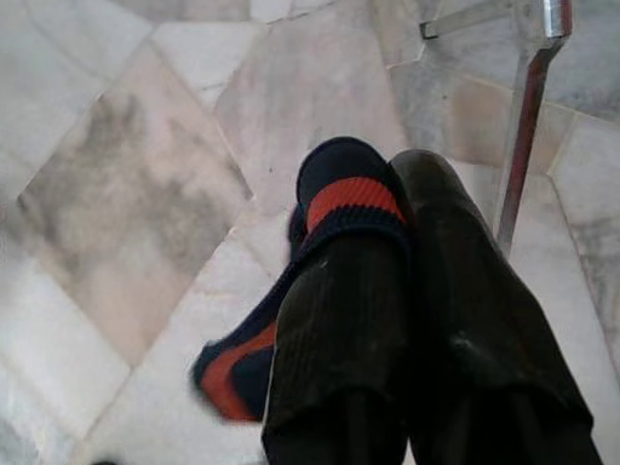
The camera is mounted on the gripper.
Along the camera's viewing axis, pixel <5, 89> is 81.3 cm out.
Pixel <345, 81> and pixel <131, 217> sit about 39.0 cm from each other.
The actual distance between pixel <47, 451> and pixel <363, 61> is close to 72.2 cm.
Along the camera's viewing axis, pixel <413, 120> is 74.3 cm out.
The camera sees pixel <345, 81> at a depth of 76.7 cm.
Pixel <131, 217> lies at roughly 73.3 cm from the camera.
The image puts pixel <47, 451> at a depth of 66.1 cm.
